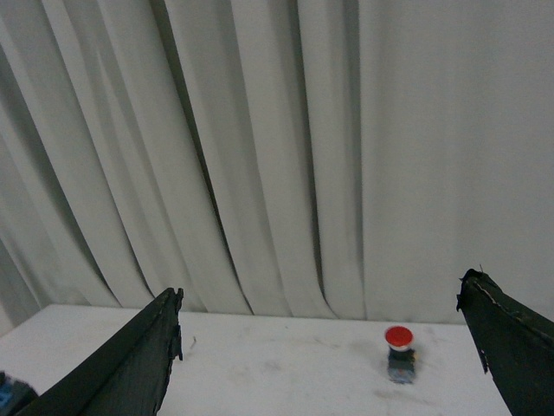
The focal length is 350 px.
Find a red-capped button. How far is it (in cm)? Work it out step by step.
Location: (399, 337)
Endpoints: (385, 337), (413, 337)
Apparent size = 413 - 385 = 28 px
Actual size ≈ 3.7 cm
Depth = focal length * actual size / apparent size = 350 * 3.7 / 28 = 46.2 cm
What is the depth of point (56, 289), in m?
0.889
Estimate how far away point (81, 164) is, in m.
0.645
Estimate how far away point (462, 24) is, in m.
0.384
